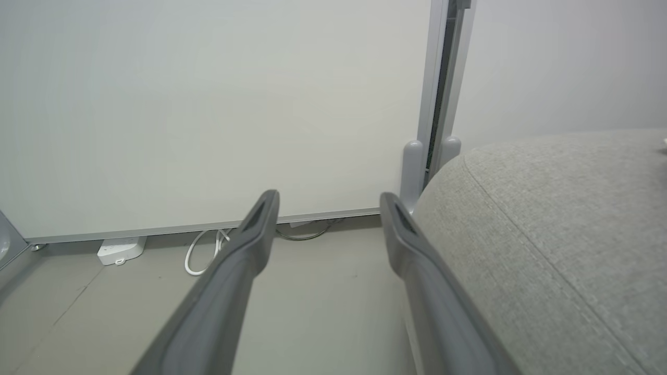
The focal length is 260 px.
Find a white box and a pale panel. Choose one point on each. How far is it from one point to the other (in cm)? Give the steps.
White box: at (120, 250), depth ≈ 60.1 cm
Pale panel: at (208, 104), depth ≈ 45.1 cm
Difference across the image ≈ 41.9 cm
Depth difference = 60.1 - 45.1 = 15.0 cm
Straight-line distance = √(difference across the image² + depth difference²) = √(41.9² + 15.0²) = 44.5 cm
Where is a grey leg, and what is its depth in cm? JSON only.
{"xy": [411, 167], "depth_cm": 55.0}
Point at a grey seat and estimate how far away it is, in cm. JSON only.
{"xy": [552, 224], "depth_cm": 15.4}
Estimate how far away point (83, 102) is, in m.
0.43
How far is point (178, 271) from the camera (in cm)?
57.6
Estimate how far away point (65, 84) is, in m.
0.41
